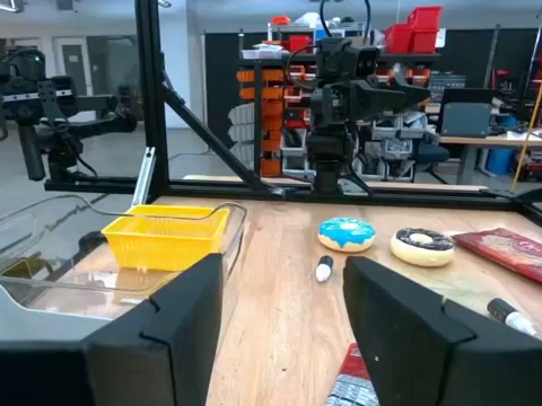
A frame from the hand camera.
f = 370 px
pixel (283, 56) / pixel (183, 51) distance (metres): 2.73
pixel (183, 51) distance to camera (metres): 4.74
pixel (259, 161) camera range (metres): 2.78
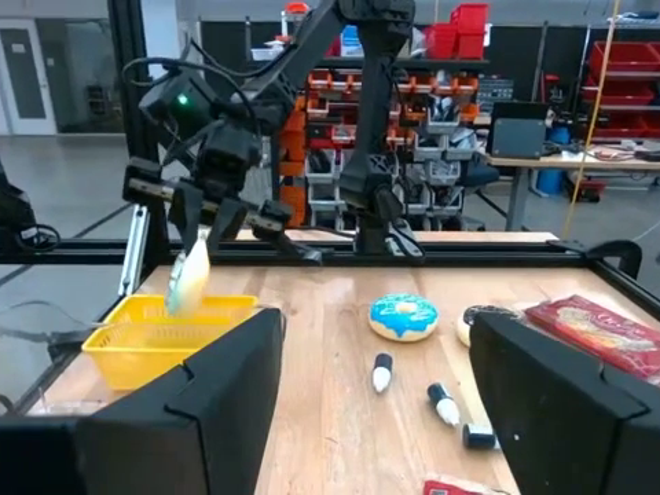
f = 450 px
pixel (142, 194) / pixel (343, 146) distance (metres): 1.95
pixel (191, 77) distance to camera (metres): 0.50
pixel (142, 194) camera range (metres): 0.48
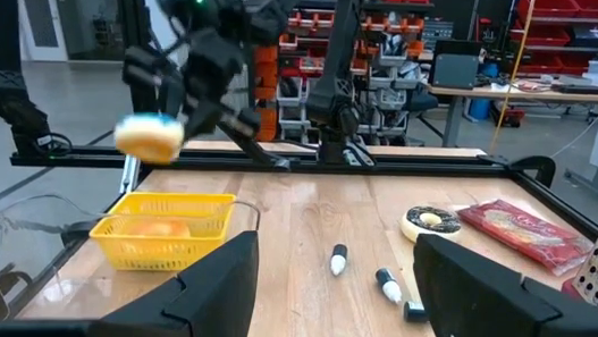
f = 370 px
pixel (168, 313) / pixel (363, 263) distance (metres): 0.43
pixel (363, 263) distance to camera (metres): 0.46
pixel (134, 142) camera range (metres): 0.39
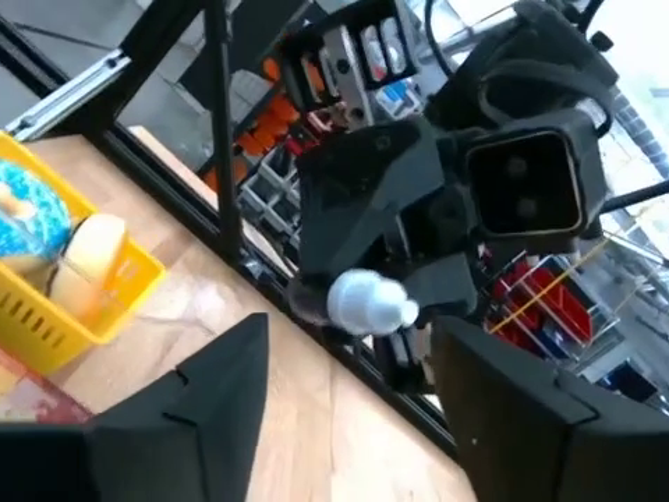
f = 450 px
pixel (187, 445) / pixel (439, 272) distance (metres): 0.15
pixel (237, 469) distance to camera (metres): 0.08
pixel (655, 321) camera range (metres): 4.56
